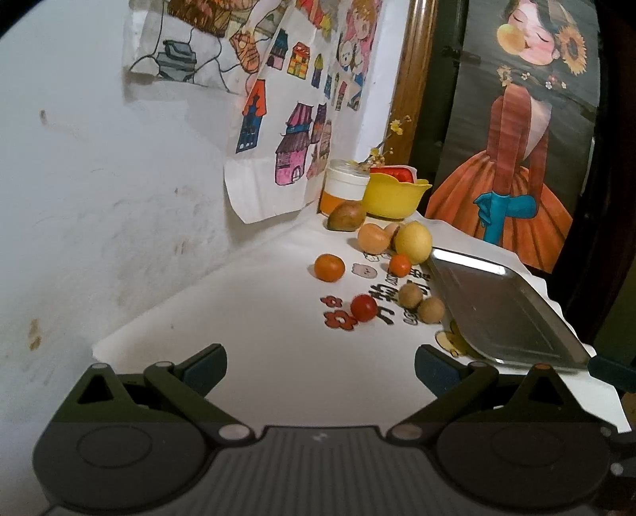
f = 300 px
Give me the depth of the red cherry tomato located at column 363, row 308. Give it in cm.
25.8 cm.
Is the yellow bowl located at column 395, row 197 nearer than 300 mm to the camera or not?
No.
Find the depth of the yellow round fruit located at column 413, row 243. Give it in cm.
40.4 cm.
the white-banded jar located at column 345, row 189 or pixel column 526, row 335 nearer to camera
Pixel column 526, row 335.
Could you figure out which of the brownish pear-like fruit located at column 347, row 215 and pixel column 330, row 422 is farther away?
The brownish pear-like fruit located at column 347, row 215.
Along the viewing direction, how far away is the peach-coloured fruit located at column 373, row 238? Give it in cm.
41.1 cm.
